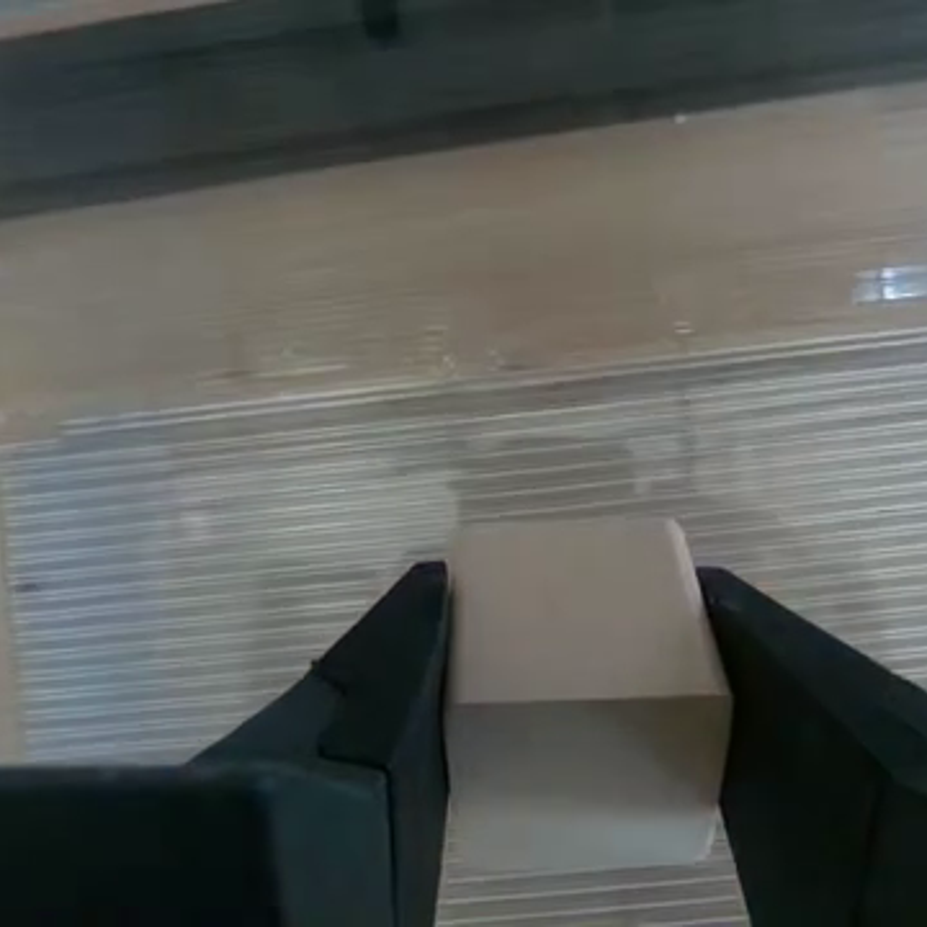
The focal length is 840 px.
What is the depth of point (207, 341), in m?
0.14
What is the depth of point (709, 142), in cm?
14.4
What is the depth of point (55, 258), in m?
0.14
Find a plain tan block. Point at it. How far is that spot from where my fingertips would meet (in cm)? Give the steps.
Where the fingertips would meet: at (574, 617), depth ≈ 11.0 cm
Plain tan block: at (572, 675), depth ≈ 8.7 cm
Forward = object depth - fingertip depth = 8.7 - 11.0 = -2.3 cm
Right of the fingertips ≈ -0.2 cm
Down from the fingertips ≈ 0.2 cm
Total distance = √(forward² + right² + down²) = √((-2.3)² + (-0.2)² + 0.2²) = 2.3 cm
